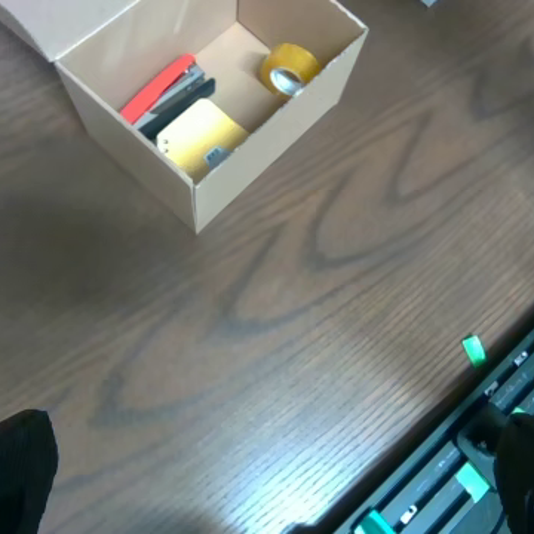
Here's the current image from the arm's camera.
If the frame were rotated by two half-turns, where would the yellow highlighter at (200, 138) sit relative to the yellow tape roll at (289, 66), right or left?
left
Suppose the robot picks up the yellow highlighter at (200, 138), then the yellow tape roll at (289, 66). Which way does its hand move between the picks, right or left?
right
